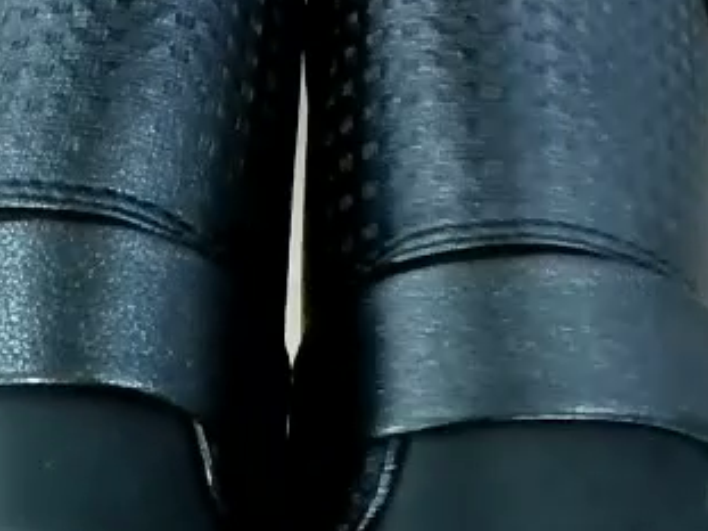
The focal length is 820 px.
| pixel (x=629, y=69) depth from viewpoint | 11.3 cm |
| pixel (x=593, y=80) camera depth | 11.0 cm |
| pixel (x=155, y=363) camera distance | 9.6 cm |
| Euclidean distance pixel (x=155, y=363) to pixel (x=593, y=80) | 6.9 cm |
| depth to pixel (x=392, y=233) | 11.0 cm |
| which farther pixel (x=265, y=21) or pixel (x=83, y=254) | Pixel (x=265, y=21) |
